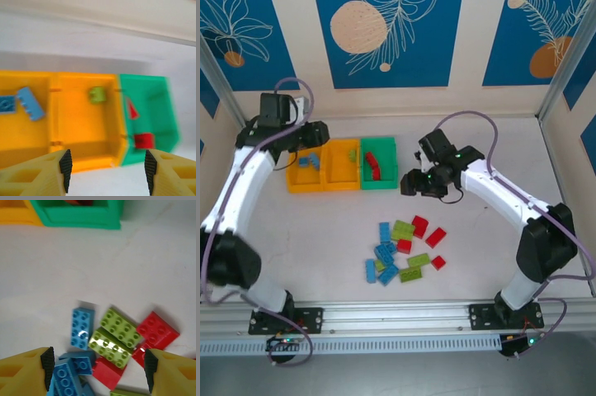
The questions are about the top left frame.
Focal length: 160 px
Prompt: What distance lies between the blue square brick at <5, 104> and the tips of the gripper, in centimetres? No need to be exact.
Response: Measured at the fingertips, my distance to the blue square brick at <5, 104> is 27 centimetres.

